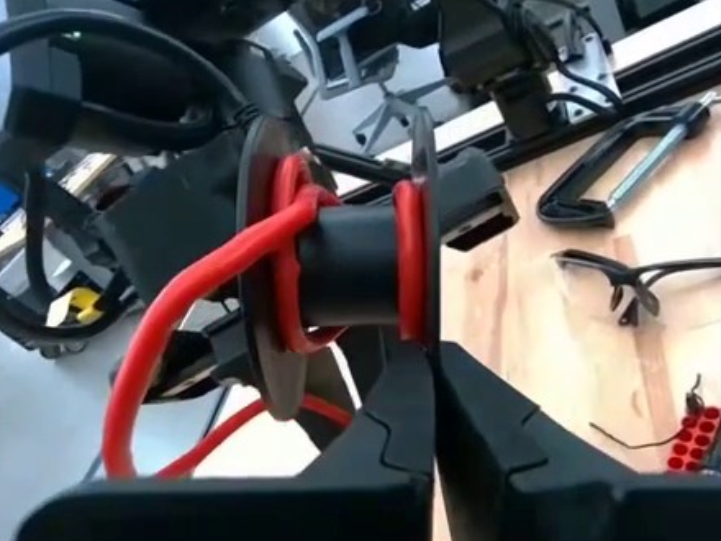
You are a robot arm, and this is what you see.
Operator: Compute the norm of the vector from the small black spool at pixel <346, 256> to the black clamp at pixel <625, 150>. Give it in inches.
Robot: 17.8 inches
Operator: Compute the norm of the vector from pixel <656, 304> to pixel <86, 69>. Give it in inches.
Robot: 13.1 inches
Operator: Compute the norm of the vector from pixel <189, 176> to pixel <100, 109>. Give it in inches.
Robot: 2.2 inches
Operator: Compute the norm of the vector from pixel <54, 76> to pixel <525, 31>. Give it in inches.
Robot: 16.8 inches
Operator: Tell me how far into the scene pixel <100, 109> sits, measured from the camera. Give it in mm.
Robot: 192 millimeters
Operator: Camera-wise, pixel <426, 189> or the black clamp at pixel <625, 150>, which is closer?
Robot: pixel <426, 189>
